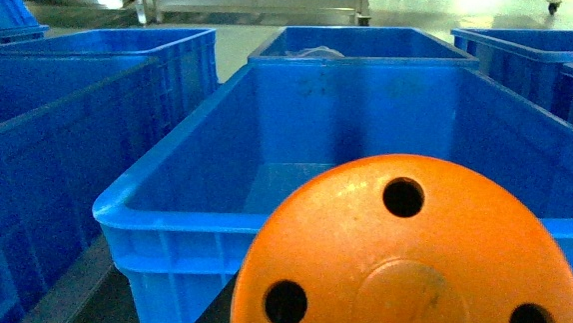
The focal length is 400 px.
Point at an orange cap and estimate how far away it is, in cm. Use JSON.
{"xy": [409, 286], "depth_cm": 6.4}
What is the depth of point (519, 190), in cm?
40.3
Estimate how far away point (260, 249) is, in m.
0.071
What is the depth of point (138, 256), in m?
0.201
